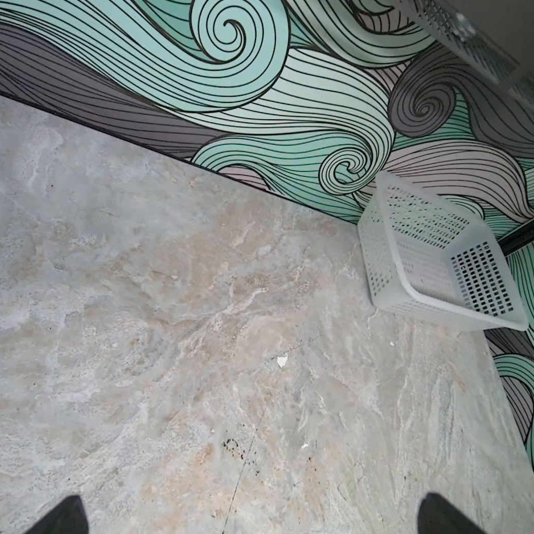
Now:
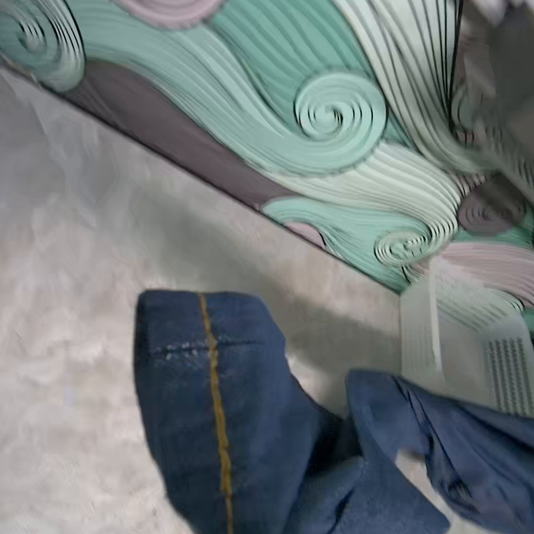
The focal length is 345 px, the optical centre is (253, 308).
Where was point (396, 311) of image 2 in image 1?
[356, 240]
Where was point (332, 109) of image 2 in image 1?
[230, 21]
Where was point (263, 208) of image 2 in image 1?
[194, 158]
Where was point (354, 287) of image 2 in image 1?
[306, 223]
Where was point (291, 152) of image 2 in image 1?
[203, 84]
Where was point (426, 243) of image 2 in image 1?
[368, 160]
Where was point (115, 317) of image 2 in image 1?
[40, 280]
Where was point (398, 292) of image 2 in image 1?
[355, 222]
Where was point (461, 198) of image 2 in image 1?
[388, 97]
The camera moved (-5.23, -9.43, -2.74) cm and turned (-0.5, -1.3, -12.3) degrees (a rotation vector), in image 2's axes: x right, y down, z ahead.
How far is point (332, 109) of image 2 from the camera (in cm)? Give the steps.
Same point in image 1: (230, 21)
Lens distortion: small, but non-square pixels can throw off triangulation
Depth by eye ≈ 46.9 cm
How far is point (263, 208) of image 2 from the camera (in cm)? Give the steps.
Same point in image 1: (194, 158)
Lens distortion: small, but non-square pixels can throw off triangulation
Depth by eye ≈ 64.0 cm
